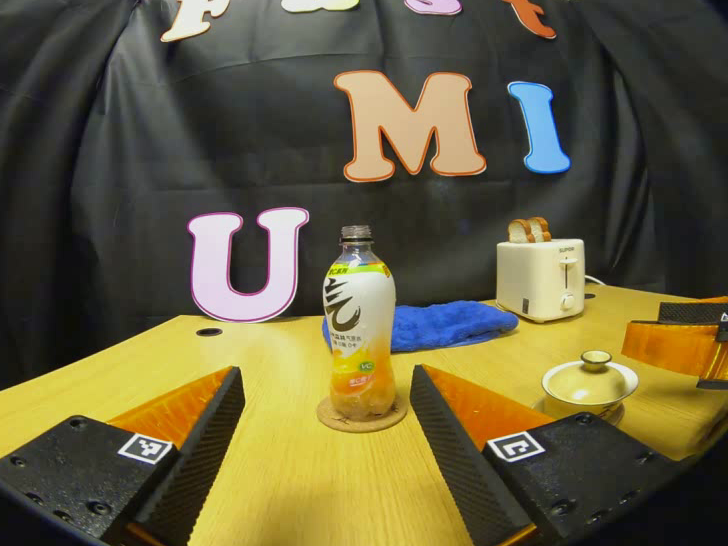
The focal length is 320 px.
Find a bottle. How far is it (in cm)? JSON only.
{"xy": [356, 283], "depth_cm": 23.5}
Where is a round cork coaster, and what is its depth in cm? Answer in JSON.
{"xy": [325, 413], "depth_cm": 26.3}
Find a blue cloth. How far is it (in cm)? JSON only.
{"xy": [459, 323], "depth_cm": 45.3}
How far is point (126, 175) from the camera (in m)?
0.688
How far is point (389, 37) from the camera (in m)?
0.699
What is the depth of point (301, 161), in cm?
69.5
